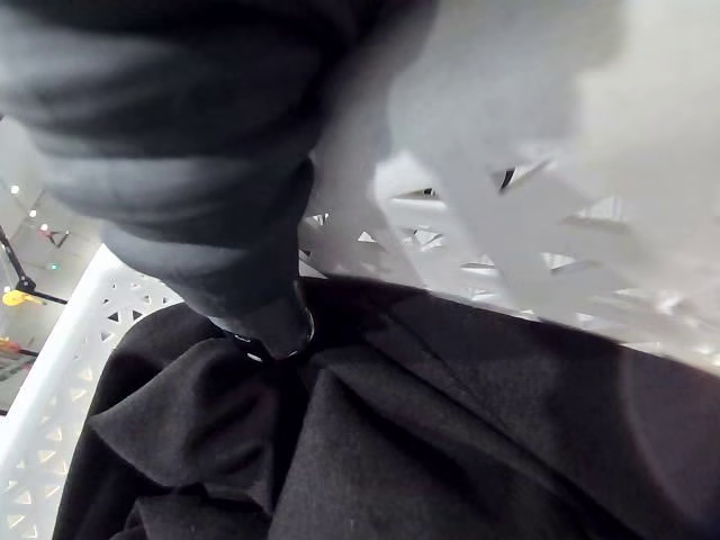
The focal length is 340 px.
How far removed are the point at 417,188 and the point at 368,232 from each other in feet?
0.060

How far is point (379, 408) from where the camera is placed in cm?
8.4

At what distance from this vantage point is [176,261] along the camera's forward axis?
63 mm

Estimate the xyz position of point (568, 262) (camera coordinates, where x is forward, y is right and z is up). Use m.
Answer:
(0.066, 0.042, 0.004)

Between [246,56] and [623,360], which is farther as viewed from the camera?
[623,360]

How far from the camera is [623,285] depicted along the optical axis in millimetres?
65

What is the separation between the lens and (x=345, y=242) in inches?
3.38

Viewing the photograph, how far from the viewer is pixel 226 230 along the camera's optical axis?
6.0cm

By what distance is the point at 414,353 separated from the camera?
9.1 cm

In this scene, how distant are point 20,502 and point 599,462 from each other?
0.190 metres

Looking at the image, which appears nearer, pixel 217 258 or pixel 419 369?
pixel 217 258

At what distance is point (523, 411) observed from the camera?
80mm

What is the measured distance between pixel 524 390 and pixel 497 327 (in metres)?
0.016

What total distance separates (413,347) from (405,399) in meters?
0.014

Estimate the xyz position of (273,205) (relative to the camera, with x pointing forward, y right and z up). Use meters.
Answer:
(0.061, -0.014, 0.014)

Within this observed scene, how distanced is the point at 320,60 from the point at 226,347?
72 mm

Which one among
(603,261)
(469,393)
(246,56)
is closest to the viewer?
(246,56)

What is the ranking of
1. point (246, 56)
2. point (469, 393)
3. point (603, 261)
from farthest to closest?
point (469, 393) > point (603, 261) > point (246, 56)

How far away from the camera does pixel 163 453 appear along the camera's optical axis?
0.084 m

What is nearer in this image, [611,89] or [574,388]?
[611,89]

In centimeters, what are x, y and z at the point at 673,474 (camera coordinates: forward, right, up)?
(7.0, 6.8, -4.1)

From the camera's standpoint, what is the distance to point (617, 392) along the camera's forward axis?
78mm

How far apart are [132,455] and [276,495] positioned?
0.038m
